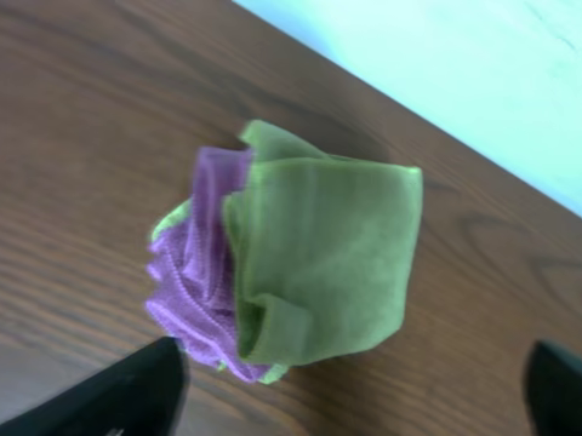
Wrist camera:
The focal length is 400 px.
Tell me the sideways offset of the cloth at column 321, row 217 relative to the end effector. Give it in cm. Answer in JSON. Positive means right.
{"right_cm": -1.7}

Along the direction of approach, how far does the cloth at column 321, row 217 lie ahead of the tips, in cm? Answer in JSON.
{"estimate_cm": 14.7}

